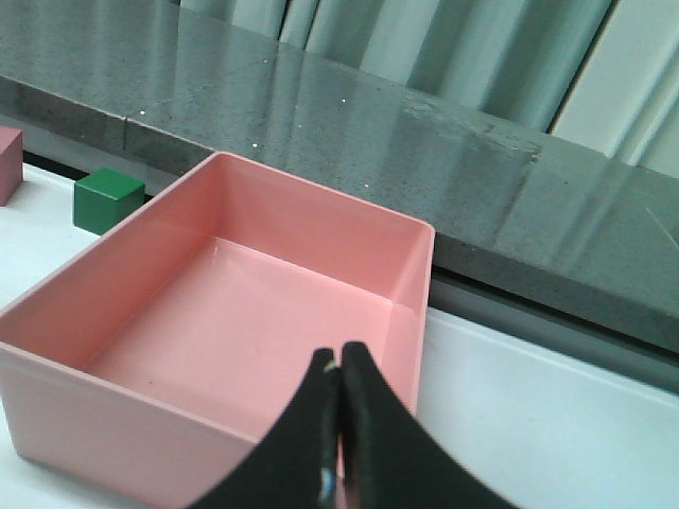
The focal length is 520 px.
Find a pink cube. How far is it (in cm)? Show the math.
Position in the image: (11, 137)
Opposite edges: (11, 128), (11, 195)
Span in the image = 195 - 128 = 67 px
True span ≈ 6.8 cm
Distance from the camera = focal length · true span / span in the image = 520 · 6.8 / 67 = 52.8 cm
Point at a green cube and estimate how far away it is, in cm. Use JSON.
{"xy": [107, 195], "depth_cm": 50.7}
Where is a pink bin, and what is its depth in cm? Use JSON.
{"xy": [154, 357], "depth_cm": 40.8}
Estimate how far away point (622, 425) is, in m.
0.501
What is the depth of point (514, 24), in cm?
100.4
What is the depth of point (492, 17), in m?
1.013
